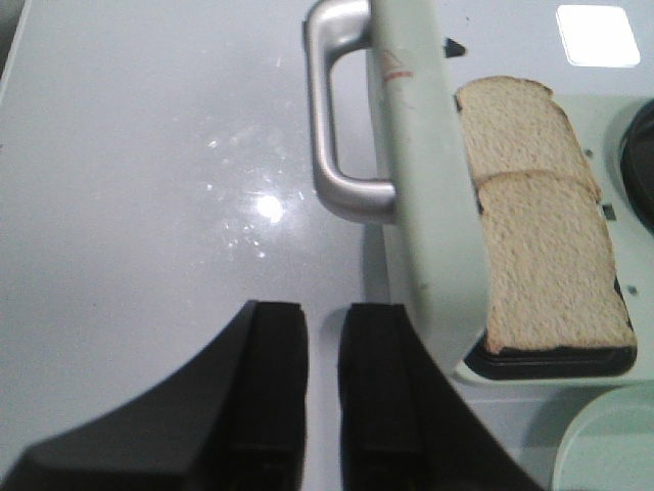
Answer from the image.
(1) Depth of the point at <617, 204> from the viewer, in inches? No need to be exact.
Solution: 17 in.
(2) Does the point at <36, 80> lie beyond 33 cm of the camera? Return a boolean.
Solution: True
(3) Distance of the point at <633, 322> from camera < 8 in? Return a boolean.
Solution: False
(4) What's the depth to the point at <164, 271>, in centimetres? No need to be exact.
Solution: 45 cm.
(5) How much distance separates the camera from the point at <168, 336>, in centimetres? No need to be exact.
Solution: 42 cm.
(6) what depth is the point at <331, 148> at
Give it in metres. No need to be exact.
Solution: 0.25 m.
